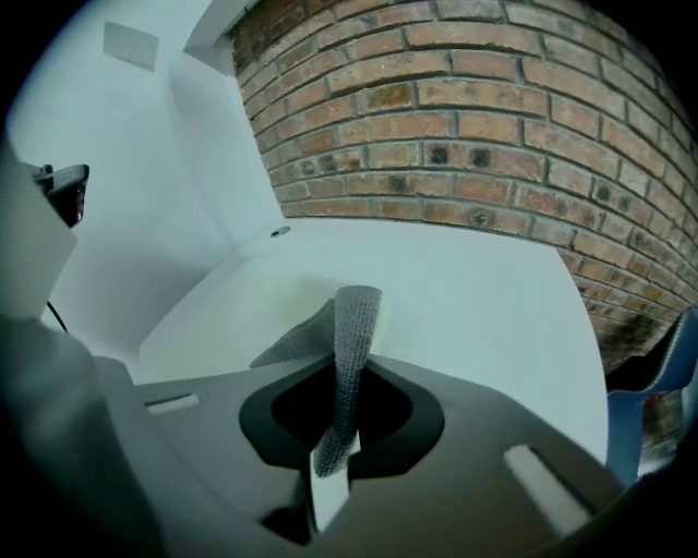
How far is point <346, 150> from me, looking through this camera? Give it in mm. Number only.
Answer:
323
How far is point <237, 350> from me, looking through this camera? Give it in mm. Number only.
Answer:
203
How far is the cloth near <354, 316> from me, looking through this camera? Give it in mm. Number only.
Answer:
91
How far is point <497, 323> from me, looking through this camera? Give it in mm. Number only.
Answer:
161
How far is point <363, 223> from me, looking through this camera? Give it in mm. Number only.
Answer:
413
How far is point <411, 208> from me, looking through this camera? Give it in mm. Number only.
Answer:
350
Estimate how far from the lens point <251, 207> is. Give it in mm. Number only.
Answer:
473
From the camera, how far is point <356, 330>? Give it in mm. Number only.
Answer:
89
